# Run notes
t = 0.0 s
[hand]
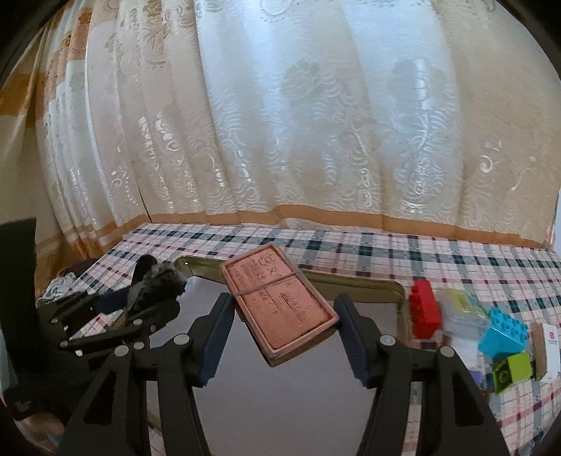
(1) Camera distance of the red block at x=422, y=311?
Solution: ~17.8 cm
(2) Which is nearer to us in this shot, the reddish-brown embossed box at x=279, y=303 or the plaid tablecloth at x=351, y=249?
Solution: the reddish-brown embossed box
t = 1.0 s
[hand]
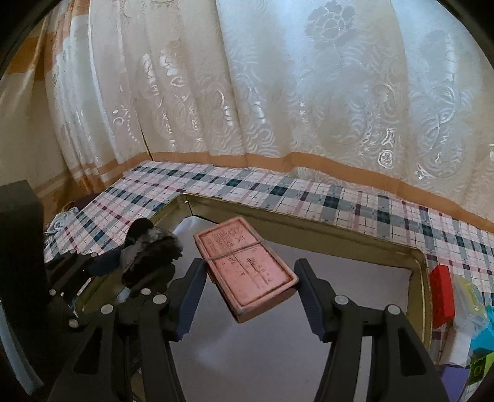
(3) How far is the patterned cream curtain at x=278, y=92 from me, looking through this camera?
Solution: ~25.0 cm
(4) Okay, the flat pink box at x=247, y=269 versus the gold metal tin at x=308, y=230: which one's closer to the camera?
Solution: the flat pink box
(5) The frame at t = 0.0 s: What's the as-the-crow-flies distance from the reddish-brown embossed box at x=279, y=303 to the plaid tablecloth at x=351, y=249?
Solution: ~24.9 cm
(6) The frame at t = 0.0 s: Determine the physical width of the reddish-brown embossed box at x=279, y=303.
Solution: ~4.3 cm
